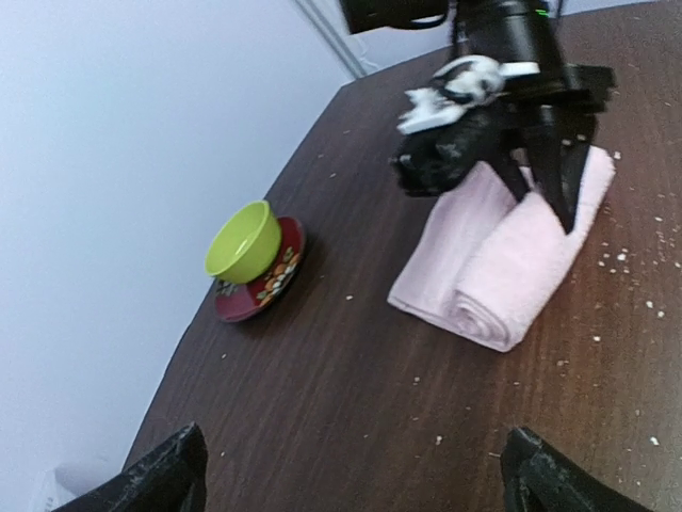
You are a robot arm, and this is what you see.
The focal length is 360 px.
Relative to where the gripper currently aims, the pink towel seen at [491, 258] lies 7.7 cm right and 1.2 cm up.
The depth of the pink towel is 19.0 cm.
